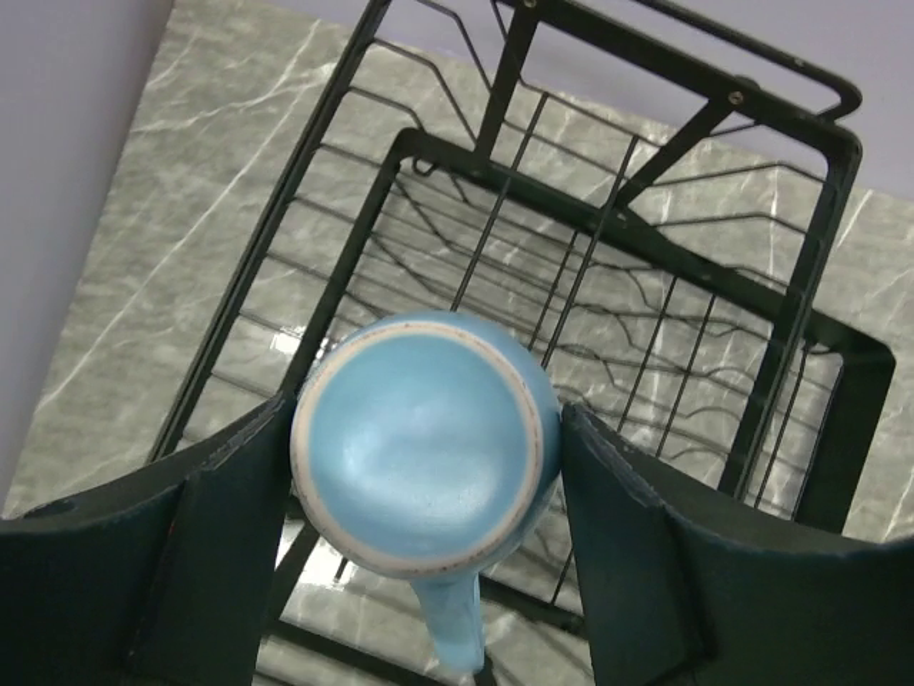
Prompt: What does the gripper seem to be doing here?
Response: Moving a cup at a dish rack

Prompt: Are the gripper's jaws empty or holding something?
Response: The jaws are holding a cup between them.

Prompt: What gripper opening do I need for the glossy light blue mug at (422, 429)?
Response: 6.0 cm

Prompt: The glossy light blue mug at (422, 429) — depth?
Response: 12.2 cm

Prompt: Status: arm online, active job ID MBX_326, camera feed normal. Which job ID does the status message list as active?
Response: MBX_326

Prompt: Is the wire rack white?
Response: No, the rack is black.

